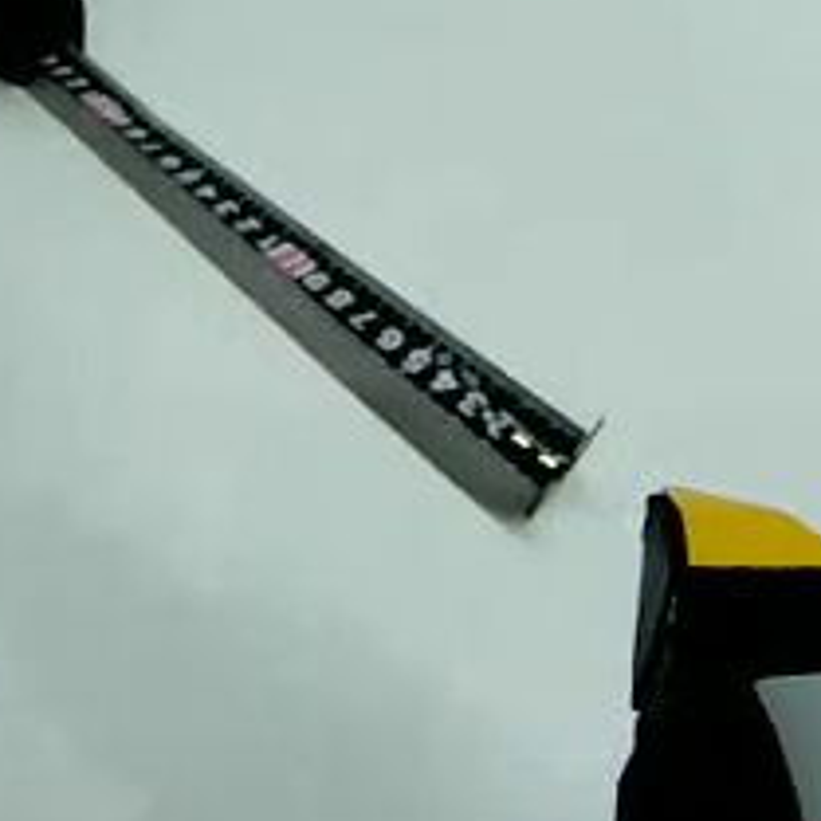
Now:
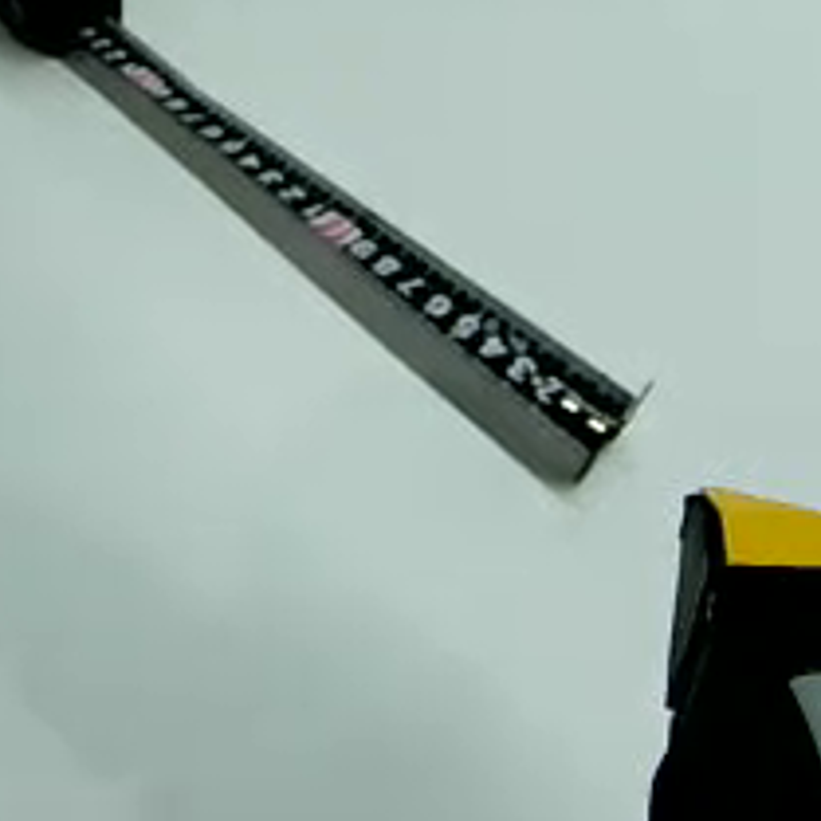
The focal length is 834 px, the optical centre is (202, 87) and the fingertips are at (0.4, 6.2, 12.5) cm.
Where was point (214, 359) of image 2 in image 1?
[168, 390]
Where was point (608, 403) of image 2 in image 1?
[559, 439]
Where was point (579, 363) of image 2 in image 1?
[530, 398]
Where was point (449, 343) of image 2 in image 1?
[400, 378]
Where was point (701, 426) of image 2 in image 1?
[650, 468]
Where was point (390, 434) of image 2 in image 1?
[345, 463]
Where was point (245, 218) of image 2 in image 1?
[201, 249]
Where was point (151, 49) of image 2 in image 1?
[111, 76]
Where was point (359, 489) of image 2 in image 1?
[310, 520]
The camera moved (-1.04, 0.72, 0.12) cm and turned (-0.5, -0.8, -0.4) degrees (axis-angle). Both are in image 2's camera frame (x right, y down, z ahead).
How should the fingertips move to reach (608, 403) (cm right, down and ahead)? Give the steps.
Match in image 1: (559, 439)
Lens distortion: too large to triangulate
Depth by eye: about 18.2 cm
Right of the camera: about 10.3 cm
Down from the camera: about 8.0 cm
From the fingertips = (right, down, depth) - fingertips = (10.3, 8.0, 18.2) - (0.4, 6.2, 12.5) = (9.9, 1.8, 5.7) cm
Between the fingers? no
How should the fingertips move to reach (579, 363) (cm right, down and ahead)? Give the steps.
Match in image 1: (530, 398)
Lens distortion: too large to triangulate
Depth by eye: about 19.2 cm
Right of the camera: about 9.8 cm
Down from the camera: about 7.1 cm
From the fingertips = (right, down, depth) - fingertips = (9.8, 7.1, 19.2) - (0.4, 6.2, 12.5) = (9.4, 0.9, 6.7) cm
Between the fingers? no
